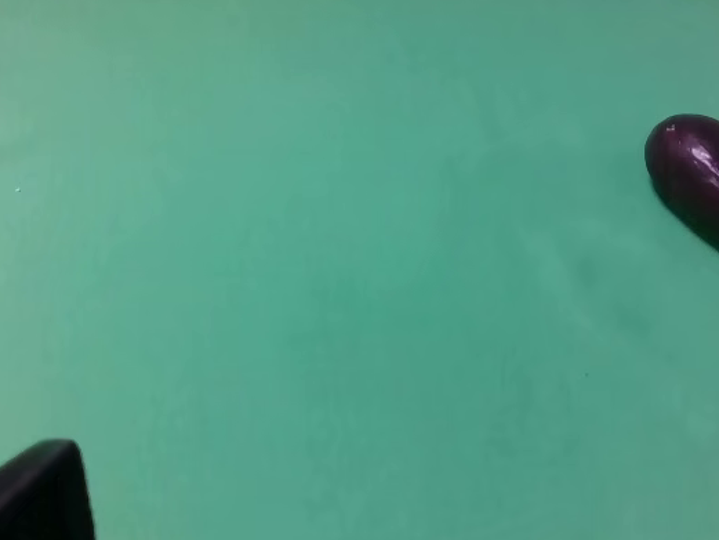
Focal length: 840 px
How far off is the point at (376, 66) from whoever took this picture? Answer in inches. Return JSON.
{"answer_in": 19.2}

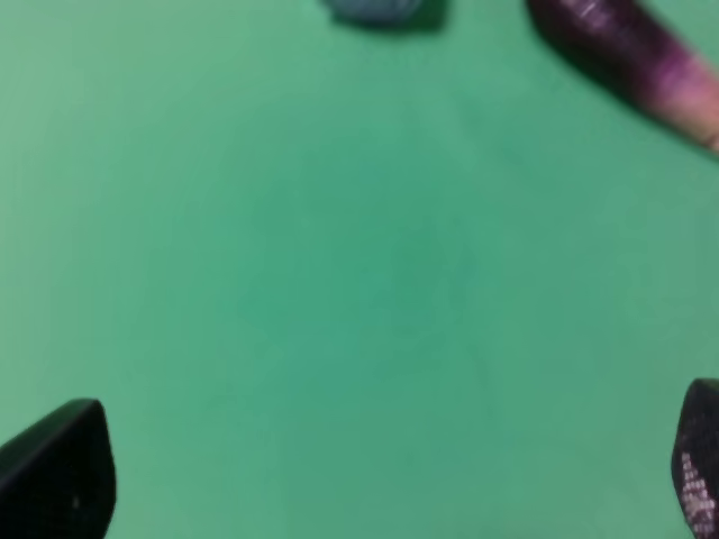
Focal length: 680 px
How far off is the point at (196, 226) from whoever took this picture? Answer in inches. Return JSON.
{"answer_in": 14.5}

